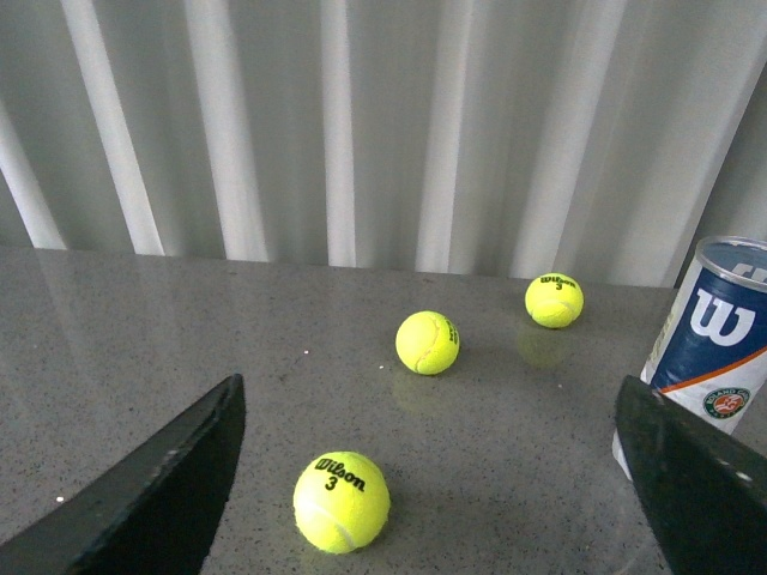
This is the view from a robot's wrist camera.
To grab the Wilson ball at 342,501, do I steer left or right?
left

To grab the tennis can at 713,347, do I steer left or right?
right

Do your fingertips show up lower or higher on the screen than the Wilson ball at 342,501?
higher

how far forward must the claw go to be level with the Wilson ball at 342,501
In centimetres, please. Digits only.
12.6

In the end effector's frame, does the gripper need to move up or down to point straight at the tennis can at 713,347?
down

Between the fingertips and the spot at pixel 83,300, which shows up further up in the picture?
the spot at pixel 83,300

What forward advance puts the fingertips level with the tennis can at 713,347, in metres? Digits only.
0.176

